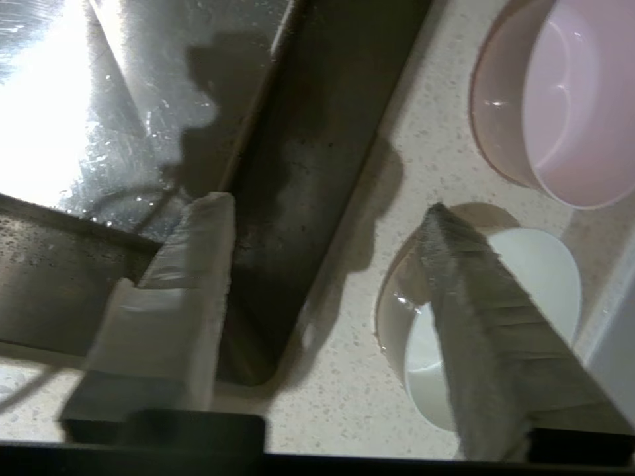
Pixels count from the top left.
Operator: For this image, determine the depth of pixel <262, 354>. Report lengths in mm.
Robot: 261 mm.
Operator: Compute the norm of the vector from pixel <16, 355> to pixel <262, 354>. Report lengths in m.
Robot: 0.131 m.
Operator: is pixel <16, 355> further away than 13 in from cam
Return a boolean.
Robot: False
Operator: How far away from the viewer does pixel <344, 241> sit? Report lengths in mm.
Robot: 255 mm.
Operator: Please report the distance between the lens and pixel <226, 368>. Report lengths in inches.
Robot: 9.8 in.
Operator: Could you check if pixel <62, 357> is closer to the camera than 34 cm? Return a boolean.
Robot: True
